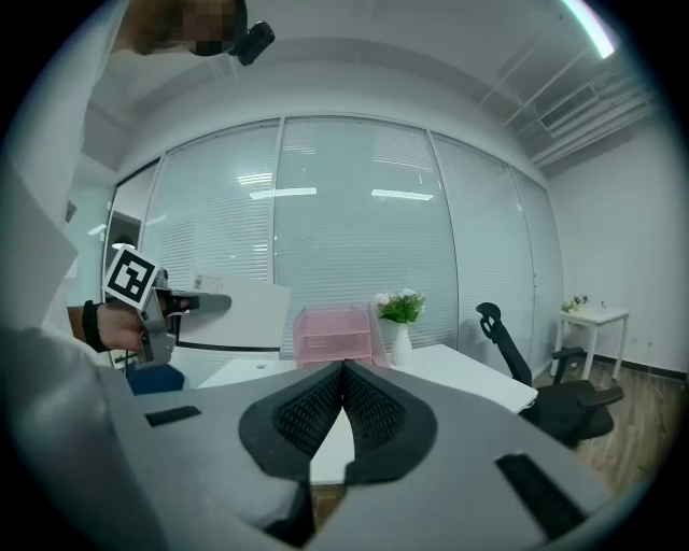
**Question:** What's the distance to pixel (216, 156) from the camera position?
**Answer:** Approximately 31.4 inches.

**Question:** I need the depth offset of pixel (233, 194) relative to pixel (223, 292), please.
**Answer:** Approximately 22.2 inches.

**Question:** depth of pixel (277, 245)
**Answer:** Approximately 31.9 inches.

